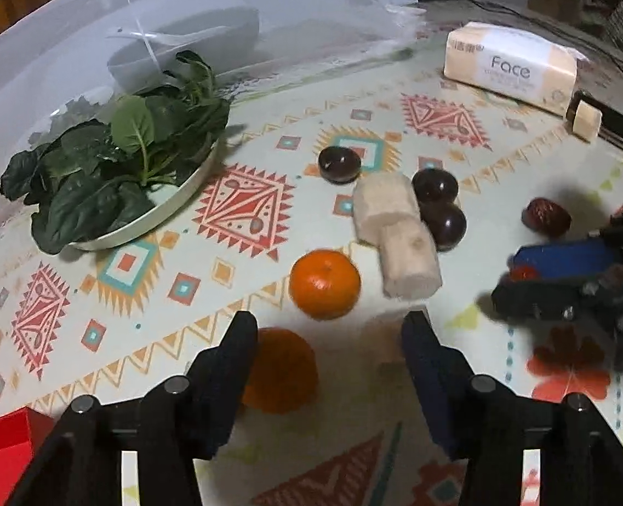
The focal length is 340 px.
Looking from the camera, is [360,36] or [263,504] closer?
[263,504]

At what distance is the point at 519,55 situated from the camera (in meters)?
0.230

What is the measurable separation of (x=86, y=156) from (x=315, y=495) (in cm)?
23.7

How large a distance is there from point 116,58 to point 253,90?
188mm

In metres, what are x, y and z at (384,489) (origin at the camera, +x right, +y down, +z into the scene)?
(0.028, 0.099, 0.113)

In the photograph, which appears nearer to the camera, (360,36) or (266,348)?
(266,348)

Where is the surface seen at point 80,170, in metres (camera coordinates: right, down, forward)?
(-0.157, -0.053, 0.184)

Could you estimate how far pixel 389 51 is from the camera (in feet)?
1.055

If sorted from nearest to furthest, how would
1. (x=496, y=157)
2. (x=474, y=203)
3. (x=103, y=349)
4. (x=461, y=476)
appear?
1. (x=461, y=476)
2. (x=103, y=349)
3. (x=474, y=203)
4. (x=496, y=157)

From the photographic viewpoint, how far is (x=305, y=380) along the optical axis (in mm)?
121

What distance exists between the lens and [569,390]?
0.118 m

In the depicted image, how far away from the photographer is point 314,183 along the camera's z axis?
0.743 ft

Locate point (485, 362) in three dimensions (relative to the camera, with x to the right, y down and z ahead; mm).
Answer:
(81, 53, 138)

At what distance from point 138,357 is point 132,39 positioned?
0.392m

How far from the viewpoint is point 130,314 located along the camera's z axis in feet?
0.594

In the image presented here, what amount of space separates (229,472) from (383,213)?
0.472 feet

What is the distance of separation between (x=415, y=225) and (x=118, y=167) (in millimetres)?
195

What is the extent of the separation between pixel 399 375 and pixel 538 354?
72 millimetres

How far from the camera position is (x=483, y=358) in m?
0.140

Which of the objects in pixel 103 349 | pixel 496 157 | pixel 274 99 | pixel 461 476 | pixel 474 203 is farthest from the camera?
pixel 274 99

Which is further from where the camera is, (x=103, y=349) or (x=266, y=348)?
(x=103, y=349)

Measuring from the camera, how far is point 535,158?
216mm

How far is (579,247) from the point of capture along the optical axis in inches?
4.97
